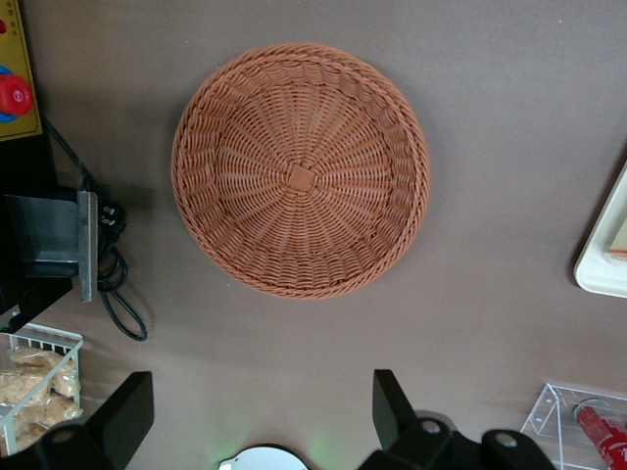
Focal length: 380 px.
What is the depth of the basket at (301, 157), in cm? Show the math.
Real size: about 28.6 cm
Edge pixels: (171, 171), (428, 171)
Size in the image = 428 - 171 = 257 px
Depth = focal length * real size / size in the image = 380 * 28.6 / 257 = 42.3 cm
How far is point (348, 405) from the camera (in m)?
0.629
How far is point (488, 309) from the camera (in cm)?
53.3
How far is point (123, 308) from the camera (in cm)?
59.3
